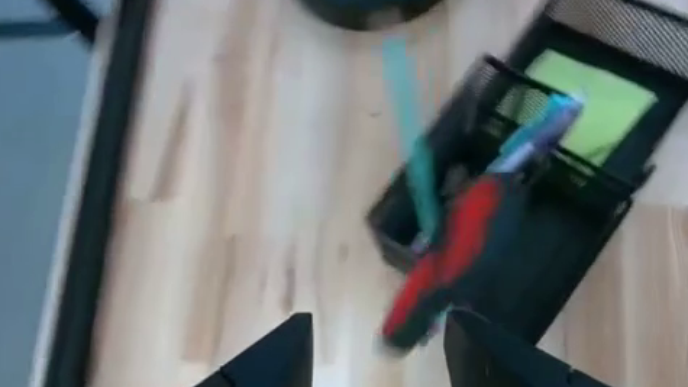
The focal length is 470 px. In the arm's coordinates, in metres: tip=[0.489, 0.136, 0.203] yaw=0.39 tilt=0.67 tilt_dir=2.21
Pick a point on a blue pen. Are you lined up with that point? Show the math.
Blue pen: at (542, 129)
Going straight down, the gripper lands at: (416, 373)
Offset right in the picture ≈ 0.065 m
Offset up in the picture ≈ 0.101 m
Picture right, in the arm's axes = (cos(yaw), sin(yaw)) = (cos(0.39), sin(0.39)) = (0.925, 0.380)
Picture up, in the arm's axes = (-sin(yaw), cos(yaw)) = (-0.380, 0.925)
Move = offset right * picture right + offset up * picture up = 0.065 * (0.925, 0.380) + 0.101 * (-0.380, 0.925) = (0.022, 0.118) m
Goal = tip + move = (0.489, 0.136) + (0.022, 0.118) = (0.511, 0.254) m
Distance to move = sqrt(0.022^2 + 0.118^2) = 0.120 m
Lined up (within 0.02 m)? 0.120 >= 0.02, so no
